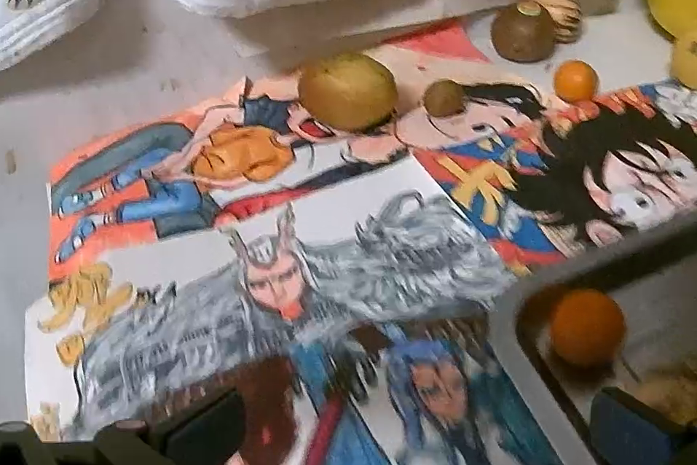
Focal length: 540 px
> If the cartoon poster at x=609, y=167 were knocked straight sideways toward the farther of the photo's left and right edges, which edge would it head for, right or left?
left
> If you stood beside the camera facing the same way as the lens, which side is the cartoon poster on, left or right?
right
> If you extend the line from the small brown round fruit at x=524, y=29 through the yellow-green oval fruit at x=349, y=92 beyond the yellow-green oval fruit at x=349, y=92, does it keep heading left or right horizontally?
left
> With y pointing up, when moving the mouse from the small brown round fruit at x=524, y=29 to the cartoon poster, is the vertical offset negative or positive?
negative
> Suppose the yellow-green oval fruit at x=349, y=92 and the small brown round fruit at x=524, y=29 trade spots. Would the yellow-green oval fruit at x=349, y=92 then be the one farther left in the image?
no
